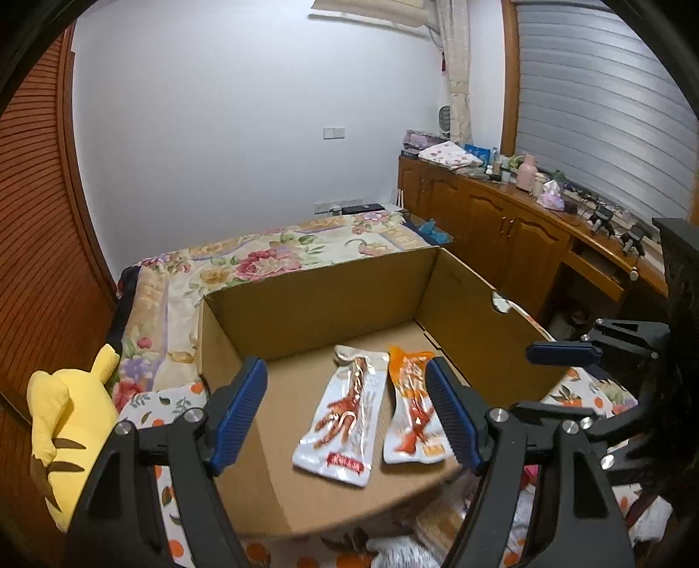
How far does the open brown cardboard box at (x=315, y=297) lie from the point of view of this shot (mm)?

316

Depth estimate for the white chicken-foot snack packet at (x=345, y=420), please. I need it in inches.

10.3

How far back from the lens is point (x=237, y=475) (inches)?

6.0

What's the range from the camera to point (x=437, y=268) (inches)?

14.1

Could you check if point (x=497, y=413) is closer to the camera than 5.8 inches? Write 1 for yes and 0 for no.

1

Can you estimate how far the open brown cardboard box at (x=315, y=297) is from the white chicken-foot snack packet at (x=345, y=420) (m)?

0.144

